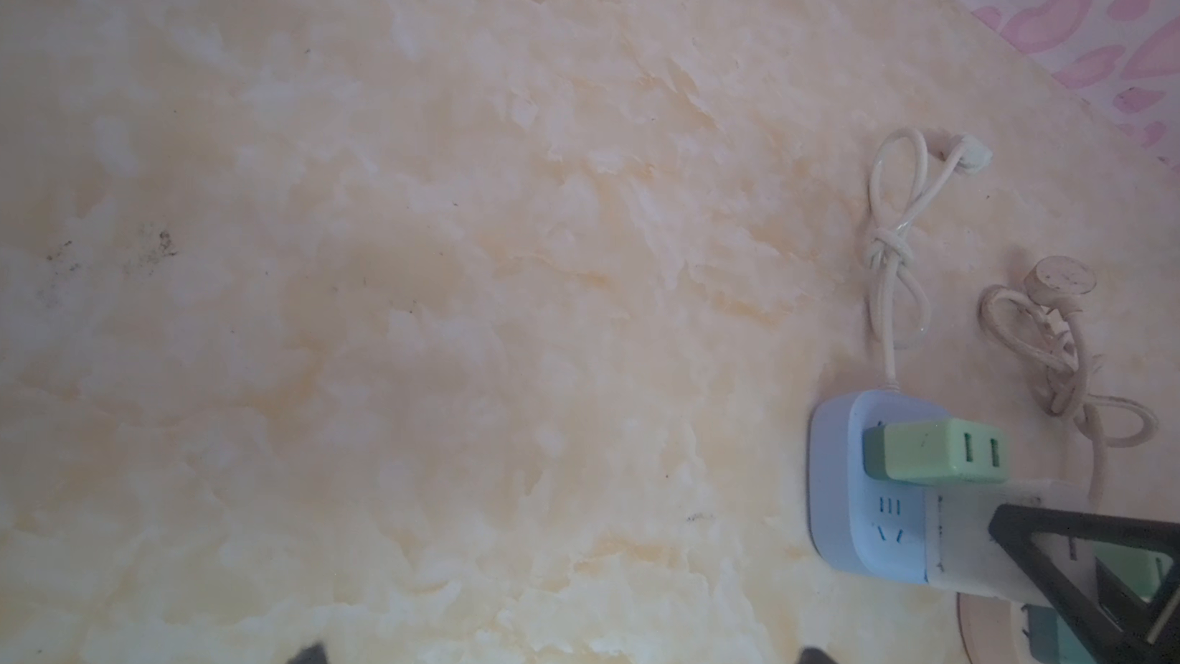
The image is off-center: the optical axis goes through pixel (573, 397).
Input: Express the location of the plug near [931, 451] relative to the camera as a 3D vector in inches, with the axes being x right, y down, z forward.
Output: 7.0, 0.9, 9.0
